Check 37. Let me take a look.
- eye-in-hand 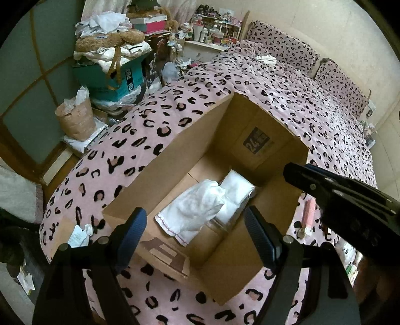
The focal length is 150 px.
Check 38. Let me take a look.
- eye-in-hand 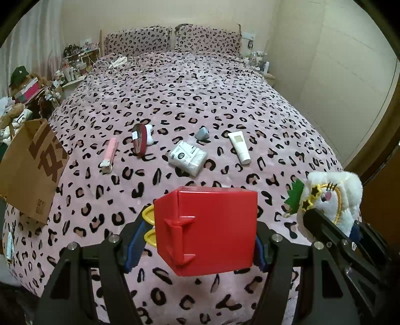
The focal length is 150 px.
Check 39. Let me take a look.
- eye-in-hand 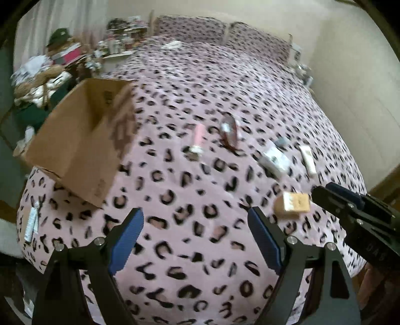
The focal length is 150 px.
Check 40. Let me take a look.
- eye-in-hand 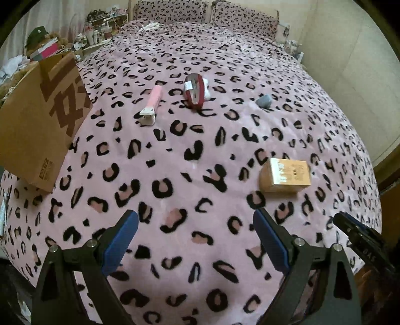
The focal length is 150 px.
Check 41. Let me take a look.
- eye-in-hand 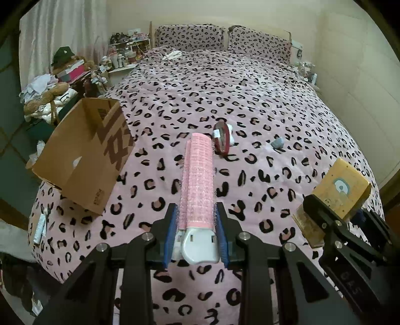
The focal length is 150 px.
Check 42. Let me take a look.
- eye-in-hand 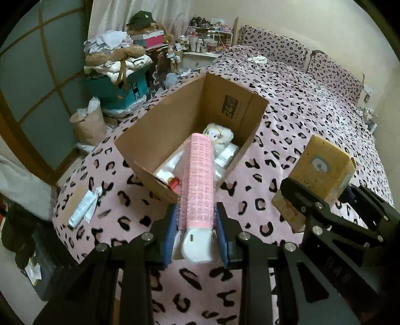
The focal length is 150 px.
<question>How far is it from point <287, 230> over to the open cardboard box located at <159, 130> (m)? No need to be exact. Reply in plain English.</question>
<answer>roughly 0.34 metres</answer>
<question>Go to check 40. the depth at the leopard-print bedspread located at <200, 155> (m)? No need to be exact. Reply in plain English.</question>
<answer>Close to 0.26 metres.</answer>
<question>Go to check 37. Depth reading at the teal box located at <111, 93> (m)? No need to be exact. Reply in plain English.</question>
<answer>Approximately 0.71 metres.</answer>
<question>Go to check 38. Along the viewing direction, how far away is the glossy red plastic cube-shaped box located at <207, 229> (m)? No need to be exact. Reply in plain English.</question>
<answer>0.07 metres or so.</answer>
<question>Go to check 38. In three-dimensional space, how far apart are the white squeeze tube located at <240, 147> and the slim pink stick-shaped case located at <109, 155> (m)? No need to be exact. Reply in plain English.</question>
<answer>approx 0.35 metres</answer>
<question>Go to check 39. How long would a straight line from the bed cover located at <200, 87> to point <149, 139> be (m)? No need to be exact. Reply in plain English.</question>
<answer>I'd say 0.34 metres.</answer>
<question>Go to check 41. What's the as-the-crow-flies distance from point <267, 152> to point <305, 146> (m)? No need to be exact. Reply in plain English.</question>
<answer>About 0.17 metres.</answer>
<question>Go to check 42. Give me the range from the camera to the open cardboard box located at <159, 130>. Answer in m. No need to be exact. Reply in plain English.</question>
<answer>I'd estimate 0.27 metres.</answer>
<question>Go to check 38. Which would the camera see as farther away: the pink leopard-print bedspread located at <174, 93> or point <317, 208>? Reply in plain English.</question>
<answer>That would be the pink leopard-print bedspread located at <174, 93>.</answer>
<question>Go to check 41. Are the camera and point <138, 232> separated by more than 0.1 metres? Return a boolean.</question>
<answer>true</answer>
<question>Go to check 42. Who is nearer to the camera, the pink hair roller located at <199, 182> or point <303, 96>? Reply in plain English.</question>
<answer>Closer: the pink hair roller located at <199, 182></answer>
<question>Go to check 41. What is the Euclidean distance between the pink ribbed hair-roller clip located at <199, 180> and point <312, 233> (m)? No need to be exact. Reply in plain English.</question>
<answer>Estimated: 0.12 metres.</answer>
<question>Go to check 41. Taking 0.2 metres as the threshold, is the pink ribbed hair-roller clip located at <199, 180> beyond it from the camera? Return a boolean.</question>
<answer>false</answer>
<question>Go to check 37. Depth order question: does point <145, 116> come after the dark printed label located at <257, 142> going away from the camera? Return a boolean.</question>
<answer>true</answer>
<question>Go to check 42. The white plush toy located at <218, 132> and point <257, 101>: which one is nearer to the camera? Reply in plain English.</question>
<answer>Looks like point <257, 101>.</answer>
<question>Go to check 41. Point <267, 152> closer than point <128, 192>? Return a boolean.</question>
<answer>false</answer>
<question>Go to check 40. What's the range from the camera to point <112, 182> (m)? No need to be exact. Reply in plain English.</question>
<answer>The depth is 0.22 metres.</answer>
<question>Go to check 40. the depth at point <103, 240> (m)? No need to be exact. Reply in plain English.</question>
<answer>It's 0.07 metres away.</answer>
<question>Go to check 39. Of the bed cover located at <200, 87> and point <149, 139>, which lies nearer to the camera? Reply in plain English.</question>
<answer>That's point <149, 139>.</answer>
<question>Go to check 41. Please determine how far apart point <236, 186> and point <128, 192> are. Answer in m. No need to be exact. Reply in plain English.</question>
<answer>Looks like 0.26 metres.</answer>
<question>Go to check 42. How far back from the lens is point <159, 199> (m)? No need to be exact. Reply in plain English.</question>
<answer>I'd estimate 0.31 metres.</answer>
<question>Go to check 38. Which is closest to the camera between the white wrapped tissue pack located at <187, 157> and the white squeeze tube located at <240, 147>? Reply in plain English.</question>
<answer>The white wrapped tissue pack is closest.</answer>
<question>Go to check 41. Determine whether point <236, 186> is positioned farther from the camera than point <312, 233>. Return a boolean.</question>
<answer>true</answer>
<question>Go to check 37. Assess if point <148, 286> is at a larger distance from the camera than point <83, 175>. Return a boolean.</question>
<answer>false</answer>
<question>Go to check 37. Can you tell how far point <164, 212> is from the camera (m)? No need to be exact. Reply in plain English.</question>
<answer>The depth is 0.26 metres.</answer>
